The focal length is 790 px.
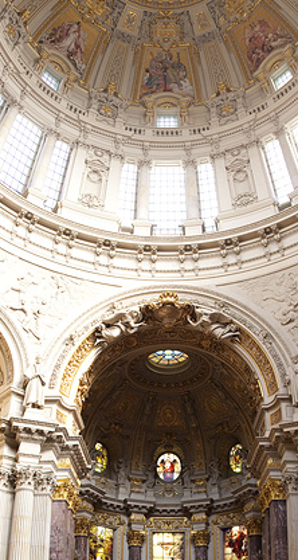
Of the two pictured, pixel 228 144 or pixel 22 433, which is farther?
pixel 228 144

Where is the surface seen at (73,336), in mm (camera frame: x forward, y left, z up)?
(29458, 2755, -1991)

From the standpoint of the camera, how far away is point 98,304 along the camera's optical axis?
30.4m

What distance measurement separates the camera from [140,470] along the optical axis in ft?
127

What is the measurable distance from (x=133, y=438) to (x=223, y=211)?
12.5 meters

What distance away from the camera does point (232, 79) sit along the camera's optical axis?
3424 centimetres

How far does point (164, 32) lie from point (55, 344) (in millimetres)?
15195

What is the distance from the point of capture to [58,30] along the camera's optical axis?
33.1 m

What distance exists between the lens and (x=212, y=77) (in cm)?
3480

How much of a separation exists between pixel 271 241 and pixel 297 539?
10.4 metres

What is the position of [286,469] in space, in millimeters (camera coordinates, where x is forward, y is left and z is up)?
(26950, -4552, -6168)

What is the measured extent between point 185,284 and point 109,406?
9.09 metres

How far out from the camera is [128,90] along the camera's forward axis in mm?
34993

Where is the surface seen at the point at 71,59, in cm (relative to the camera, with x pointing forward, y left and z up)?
(3359, 334, 952)

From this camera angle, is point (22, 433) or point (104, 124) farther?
point (104, 124)

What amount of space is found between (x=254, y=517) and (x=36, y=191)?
623 inches

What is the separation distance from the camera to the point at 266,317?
29243 mm

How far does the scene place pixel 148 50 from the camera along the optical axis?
115ft

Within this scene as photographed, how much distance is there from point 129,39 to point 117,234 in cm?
965

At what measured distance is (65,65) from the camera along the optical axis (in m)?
33.3

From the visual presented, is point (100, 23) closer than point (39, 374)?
No
